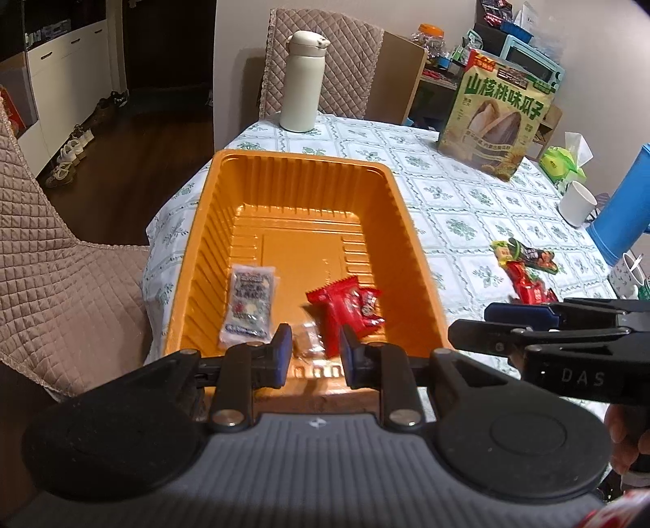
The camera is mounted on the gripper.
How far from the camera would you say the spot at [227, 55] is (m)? 1.066
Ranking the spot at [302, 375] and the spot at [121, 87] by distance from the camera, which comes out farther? spot at [121, 87]
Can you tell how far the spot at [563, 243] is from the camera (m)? 0.461
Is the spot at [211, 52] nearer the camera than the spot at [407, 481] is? no
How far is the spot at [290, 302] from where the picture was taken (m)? 0.291
